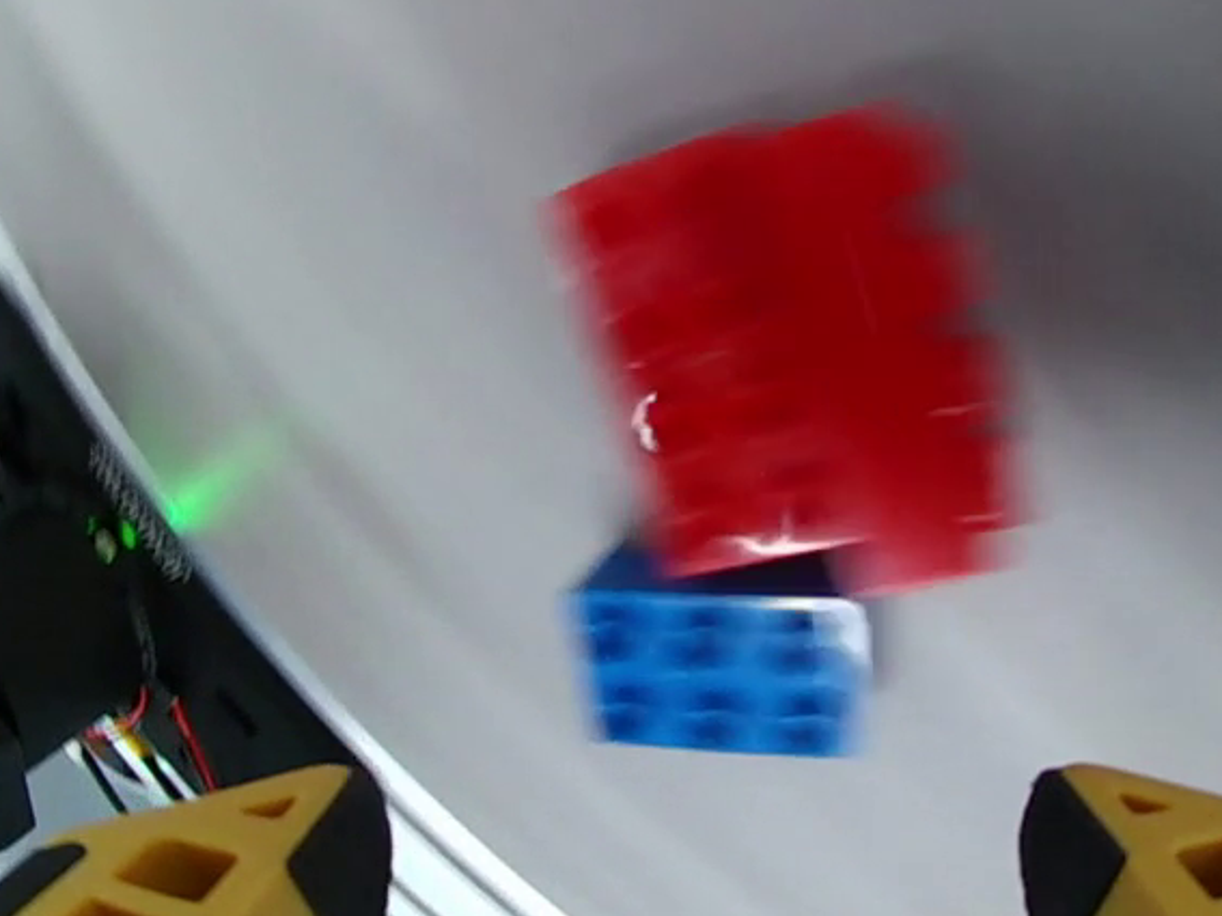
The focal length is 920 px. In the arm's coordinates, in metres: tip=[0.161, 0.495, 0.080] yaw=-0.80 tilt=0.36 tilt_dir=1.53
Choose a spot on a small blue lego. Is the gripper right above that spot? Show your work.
Small blue lego: pixel (746, 658)
Where the gripper would land: (816, 627)
Gap right in the picture ≈ -0.011 m
Gap up in the picture ≈ -0.007 m
Picture right, in the arm's axes = (cos(yaw), sin(yaw)) = (cos(-0.80), sin(-0.80)) = (0.697, -0.717)
Picture up, in the arm's axes = (-sin(yaw), cos(yaw)) = (0.717, 0.697)
Move = gap right * picture right + gap up * picture up = -0.011 * (0.697, -0.717) + (-0.007) * (0.717, 0.697) = (-0.013, 0.003) m
New position = tip + move = (0.161, 0.495) + (-0.013, 0.003) = (0.148, 0.498) m
Length of the move = sqrt((-0.013)^2 + 0.003^2) = 0.013 m
Lined up (within 0.02 m)? 0.013 < 0.02, so yes
